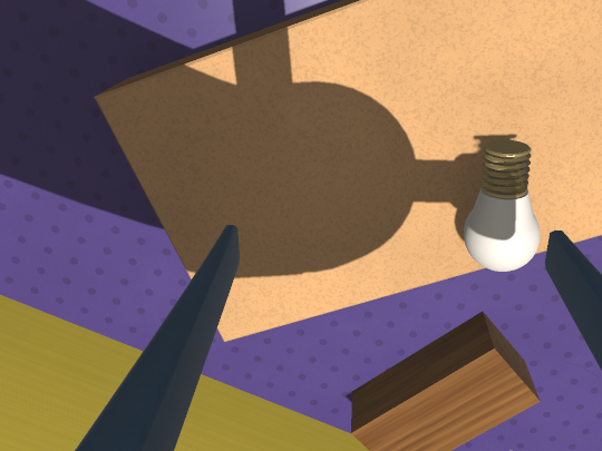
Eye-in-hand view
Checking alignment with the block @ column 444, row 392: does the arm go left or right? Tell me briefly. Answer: Going by the photo, right.
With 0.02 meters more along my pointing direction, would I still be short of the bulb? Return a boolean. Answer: true
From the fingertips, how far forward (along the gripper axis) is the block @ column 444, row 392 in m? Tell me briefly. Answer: 0.055 meters.
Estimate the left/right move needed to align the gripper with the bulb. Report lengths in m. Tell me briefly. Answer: That's 0.034 meters right.
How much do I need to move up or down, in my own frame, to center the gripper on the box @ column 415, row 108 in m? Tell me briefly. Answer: Should be 0.018 meters up.
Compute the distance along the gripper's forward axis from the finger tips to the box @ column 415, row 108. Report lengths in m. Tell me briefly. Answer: 0.053 meters more.
